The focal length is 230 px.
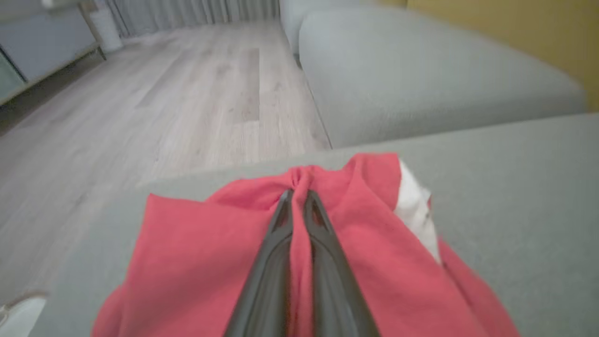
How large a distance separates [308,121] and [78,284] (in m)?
0.945

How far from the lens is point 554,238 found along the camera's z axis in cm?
18.8

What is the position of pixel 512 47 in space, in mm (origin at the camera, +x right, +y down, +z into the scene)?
(675, -422, 691)

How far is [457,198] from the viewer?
232mm

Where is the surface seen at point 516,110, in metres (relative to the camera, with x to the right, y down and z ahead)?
(0.460, -0.146, 0.468)

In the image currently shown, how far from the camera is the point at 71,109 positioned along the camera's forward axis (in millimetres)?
1332

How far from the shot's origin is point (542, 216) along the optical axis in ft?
0.676

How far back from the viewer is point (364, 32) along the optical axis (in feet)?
2.483

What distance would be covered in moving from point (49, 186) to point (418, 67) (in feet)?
4.368

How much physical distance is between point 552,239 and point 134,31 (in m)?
3.828

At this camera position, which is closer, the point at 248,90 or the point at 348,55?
the point at 348,55

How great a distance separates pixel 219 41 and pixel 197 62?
578mm

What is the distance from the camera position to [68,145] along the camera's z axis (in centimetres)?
105.0

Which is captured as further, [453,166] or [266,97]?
[266,97]

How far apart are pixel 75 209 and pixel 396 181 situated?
1050 millimetres

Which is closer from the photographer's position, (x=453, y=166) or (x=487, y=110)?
(x=453, y=166)

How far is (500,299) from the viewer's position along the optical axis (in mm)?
160

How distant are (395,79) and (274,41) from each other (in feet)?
6.088

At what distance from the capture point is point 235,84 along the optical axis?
4.606ft

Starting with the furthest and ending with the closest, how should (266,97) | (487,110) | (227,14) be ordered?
(227,14)
(266,97)
(487,110)

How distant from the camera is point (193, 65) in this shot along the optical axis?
67.83 inches

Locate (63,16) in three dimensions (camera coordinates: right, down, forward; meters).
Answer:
(-1.765, -1.220, 1.574)

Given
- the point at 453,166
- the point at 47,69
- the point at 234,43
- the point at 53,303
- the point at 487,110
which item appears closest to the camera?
the point at 53,303
